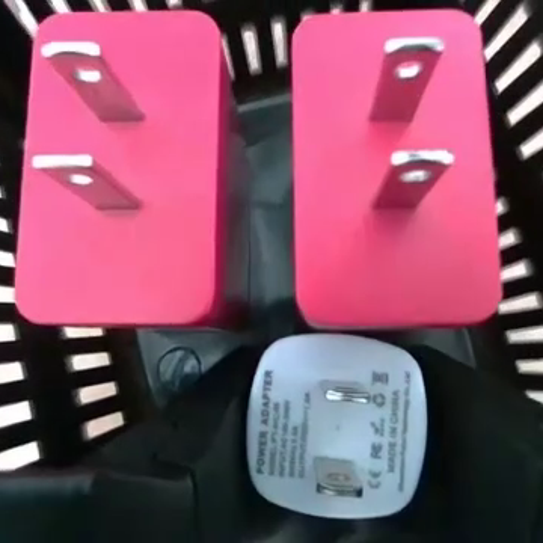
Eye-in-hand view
Input: How far apart are the fingertips and the white plug adapter (inches)? Just the number.
Output: 1.2
